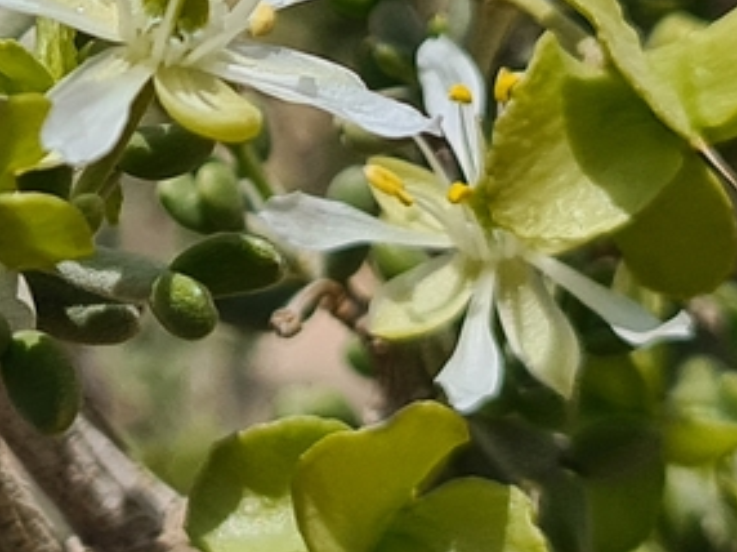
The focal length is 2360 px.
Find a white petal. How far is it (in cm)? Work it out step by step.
Pixel: (315, 86)
Edge pixels: (217, 52), (431, 130)
Size in pixels = sqrt((431 - 217)^2 + (130 - 52)^2) = 228 px
Actual size: about 1.0 cm
Distance = focal length * actual size / size in pixels = 2360 * 1.0 / 228 = 10.4 cm
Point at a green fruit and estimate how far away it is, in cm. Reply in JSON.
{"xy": [233, 264], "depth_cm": 10.9}
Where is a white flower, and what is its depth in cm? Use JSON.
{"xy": [158, 9], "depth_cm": 11.0}
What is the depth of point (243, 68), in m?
0.110
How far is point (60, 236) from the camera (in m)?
0.098
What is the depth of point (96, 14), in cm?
11.1
